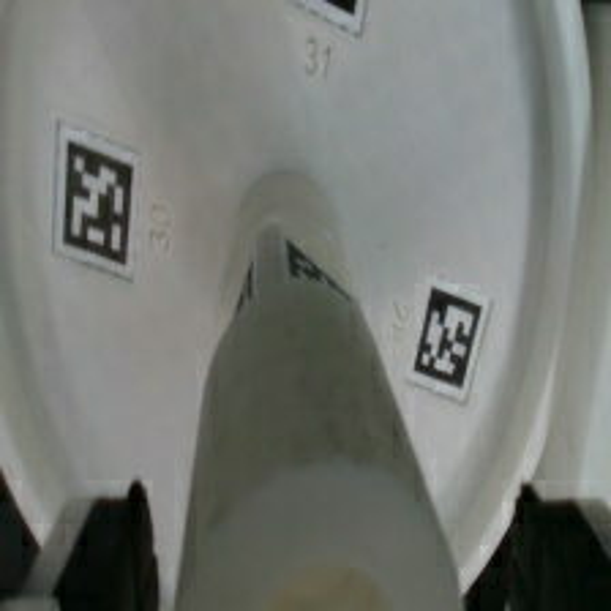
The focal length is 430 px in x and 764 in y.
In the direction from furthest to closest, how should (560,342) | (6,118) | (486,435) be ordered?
(486,435) > (560,342) > (6,118)

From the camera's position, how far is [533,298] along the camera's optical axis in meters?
0.159

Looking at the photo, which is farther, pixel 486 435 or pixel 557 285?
pixel 486 435

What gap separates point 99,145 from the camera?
13.7 centimetres

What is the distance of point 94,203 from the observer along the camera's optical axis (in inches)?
5.57

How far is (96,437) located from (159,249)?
0.163 feet

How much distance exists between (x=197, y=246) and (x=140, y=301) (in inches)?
0.91

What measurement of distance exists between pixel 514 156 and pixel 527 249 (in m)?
0.021

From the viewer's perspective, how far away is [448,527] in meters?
0.180

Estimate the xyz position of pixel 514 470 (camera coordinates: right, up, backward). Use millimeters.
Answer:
(78, -36, -164)

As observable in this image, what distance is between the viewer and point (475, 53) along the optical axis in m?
0.140

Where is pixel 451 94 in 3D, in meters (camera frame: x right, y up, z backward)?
(0.047, 0.038, -0.142)

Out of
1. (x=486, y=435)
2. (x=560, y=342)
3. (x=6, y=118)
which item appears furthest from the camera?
(x=486, y=435)

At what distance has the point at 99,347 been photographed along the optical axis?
153 mm

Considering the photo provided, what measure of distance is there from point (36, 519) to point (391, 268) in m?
0.135

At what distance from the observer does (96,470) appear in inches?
6.44

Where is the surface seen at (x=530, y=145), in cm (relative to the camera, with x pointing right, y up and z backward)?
(7.5, 3.0, -14.7)

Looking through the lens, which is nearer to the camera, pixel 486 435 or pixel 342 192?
pixel 342 192

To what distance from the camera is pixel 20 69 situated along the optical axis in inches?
5.10

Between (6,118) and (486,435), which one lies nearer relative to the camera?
(6,118)

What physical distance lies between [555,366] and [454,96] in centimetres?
6.6

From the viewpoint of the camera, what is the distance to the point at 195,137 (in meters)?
0.139

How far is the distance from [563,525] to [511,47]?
96 millimetres
